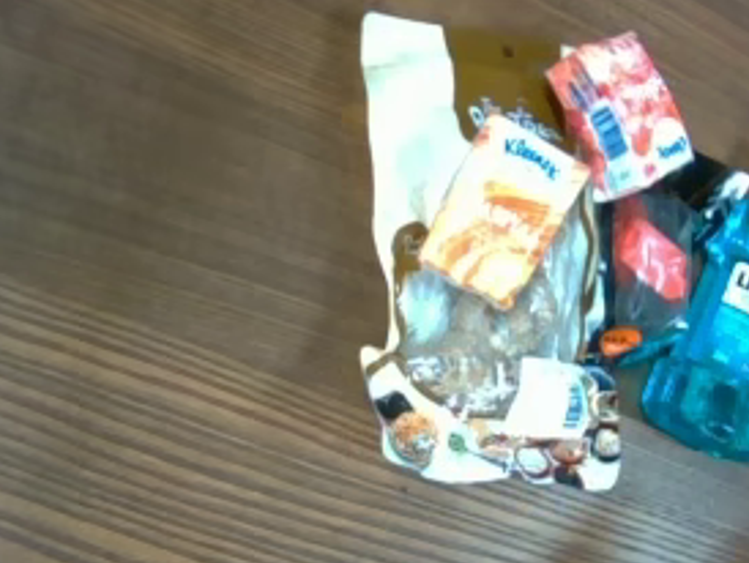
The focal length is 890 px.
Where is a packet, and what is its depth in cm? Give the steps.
Pixel: (624, 118)
Opposite edges: (593, 45), (649, 184)
Apparent size = √((649 - 593)² + (184 - 45)²) = 150 px
Real size ≈ 7.1 cm
Depth = focal length × real size / apparent size = 890 × 7.1 / 150 = 42.1 cm
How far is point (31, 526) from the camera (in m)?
0.39
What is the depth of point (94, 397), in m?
0.40
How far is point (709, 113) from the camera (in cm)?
49.8
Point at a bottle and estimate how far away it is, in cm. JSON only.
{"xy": [714, 381], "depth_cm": 46.6}
